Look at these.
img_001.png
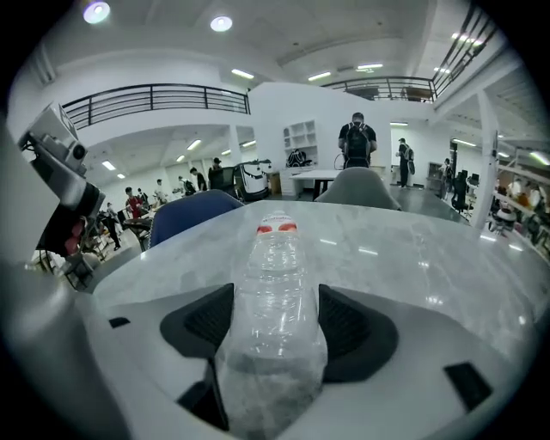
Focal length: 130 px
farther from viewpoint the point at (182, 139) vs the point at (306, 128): point at (182, 139)
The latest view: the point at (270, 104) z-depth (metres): 3.01
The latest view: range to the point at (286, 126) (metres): 3.01
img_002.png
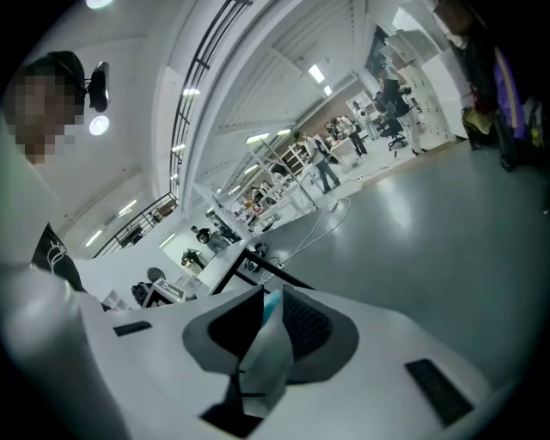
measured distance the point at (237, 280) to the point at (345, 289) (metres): 1.93
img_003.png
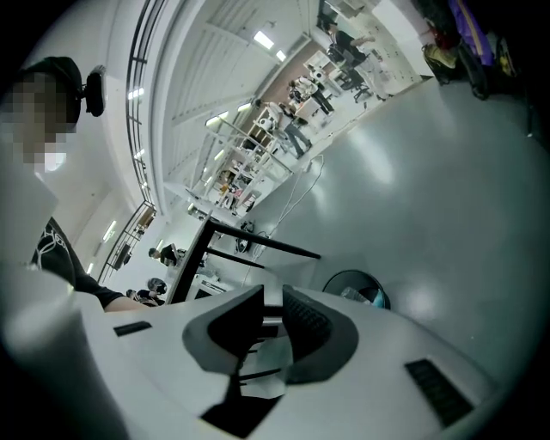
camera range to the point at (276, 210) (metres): 1.87
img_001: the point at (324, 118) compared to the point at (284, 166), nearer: point at (324, 118)
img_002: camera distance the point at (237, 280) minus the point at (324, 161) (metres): -0.74
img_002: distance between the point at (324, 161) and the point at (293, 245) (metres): 2.37
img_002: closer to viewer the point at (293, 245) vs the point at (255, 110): point at (293, 245)
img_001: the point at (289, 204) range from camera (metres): 0.46
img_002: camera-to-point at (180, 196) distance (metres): 3.95
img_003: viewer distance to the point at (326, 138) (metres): 2.32
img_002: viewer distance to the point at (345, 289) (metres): 0.79
